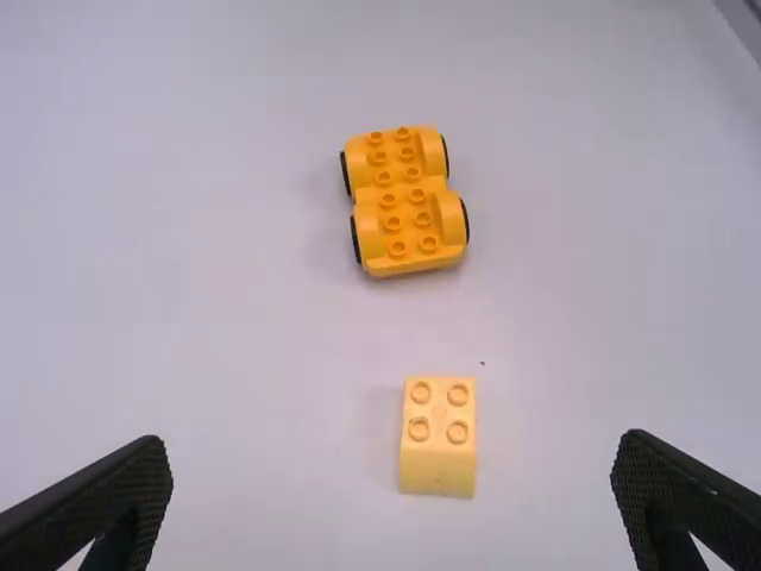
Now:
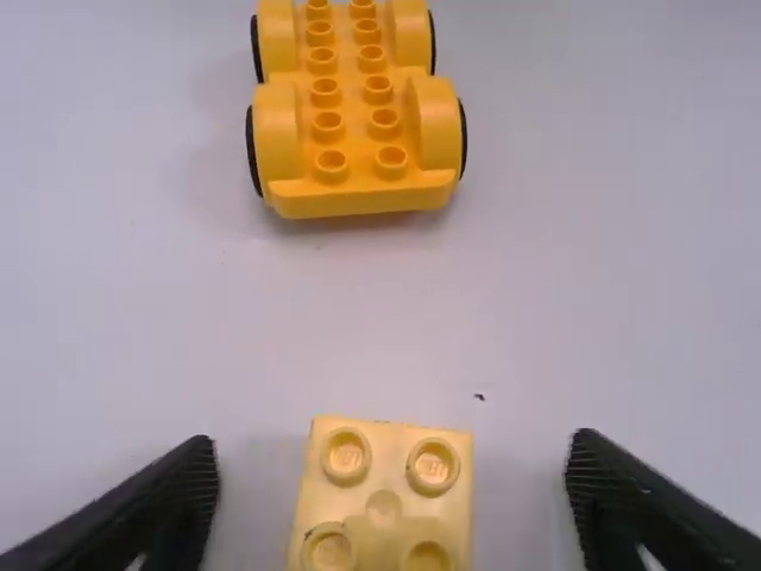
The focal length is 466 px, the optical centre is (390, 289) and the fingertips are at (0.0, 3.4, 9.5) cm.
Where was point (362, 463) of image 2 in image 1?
[427, 394]
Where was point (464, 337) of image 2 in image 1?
[473, 333]
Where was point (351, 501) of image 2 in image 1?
[425, 409]
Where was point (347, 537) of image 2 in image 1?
[426, 422]
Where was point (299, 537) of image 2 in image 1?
[406, 422]
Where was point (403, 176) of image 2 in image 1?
[436, 251]
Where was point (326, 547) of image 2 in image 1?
[417, 427]
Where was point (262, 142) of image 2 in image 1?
[362, 238]
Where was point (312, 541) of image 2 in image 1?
[412, 424]
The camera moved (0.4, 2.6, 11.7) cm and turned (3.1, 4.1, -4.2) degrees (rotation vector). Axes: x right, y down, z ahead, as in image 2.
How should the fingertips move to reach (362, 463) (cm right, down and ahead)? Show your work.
In image 1: (427, 394)
Lens distortion: small
With the camera's turn undone = (427, 394) rotated by (-3.1, -4.1, 4.2) degrees = (385, 422)
Disparity in y = 422 - 463 = -41 px
Pixels from centre = 422 - 289 = 133 px
Depth = (focal length * move down - pixels from centre * move ahead) / disparity = (466 * 2.6 - 133 * 11.7) / (-41) = (1211.6 - 1556.1) / (-41) = -344.5 / (-41) = 8.4 cm
Right of the camera = (x - centre x) * depth / focal length = (362 - 390) * 8.4 / 466 = -0.5 cm
Down from the camera = (y - centre y) * depth / focal length = (463 - 289) * 8.4 / 466 = 3.1 cm
Offset = (right, down, depth) - fingertips = (-0.5, 3.1, 8.4) - (0.0, 3.4, 9.5) = (-0.5, -0.3, -1.1) cm
Would closing now pinch that exact spot? yes
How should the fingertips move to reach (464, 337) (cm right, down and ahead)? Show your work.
In image 1: (473, 333)
Lens distortion: small
With the camera's turn undone = (473, 333) rotated by (-3.1, -4.1, 4.2) degrees = (435, 363)
Disparity in x = 435 - 464 = -29 px
Pixels from centre = 435 - 390 = 45 px
Depth = (focal length * move right - pixels from centre * move ahead) / disparity = (466 * 0.4 - 45 * 11.7) / (-29) = (186.4 - 526.5) / (-29) = -340.1 / (-29) = 11.7 cm
Right of the camera = (x - centre x) * depth / focal length = (464 - 390) * 11.7 / 466 = 1.9 cm
Down from the camera = (y - centre y) * depth / focal length = (337 - 289) * 11.7 / 466 = 1.2 cm
Offset = (right, down, depth) - fingertips = (1.9, 1.2, 11.7) - (0.0, 3.4, 9.5) = (1.9, -2.2, 2.2) cm
Would closing now pinch that exact spot? no
